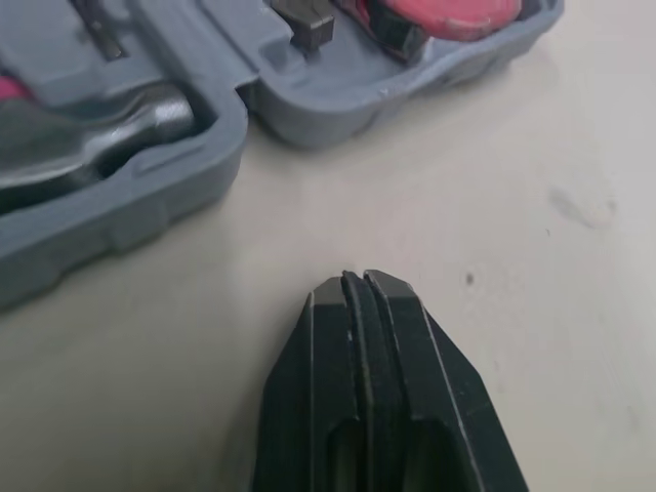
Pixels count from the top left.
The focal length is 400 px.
Let me know whether the surface at (403, 182) is farther from the camera than 2.2 in. True or false? Answer: True
I'm checking: the surface at (163, 227) further than 5 in from the camera? True or false? Answer: False
what is distance of the surface at (199, 215) to the camera Answer: It's 4.0 in away.
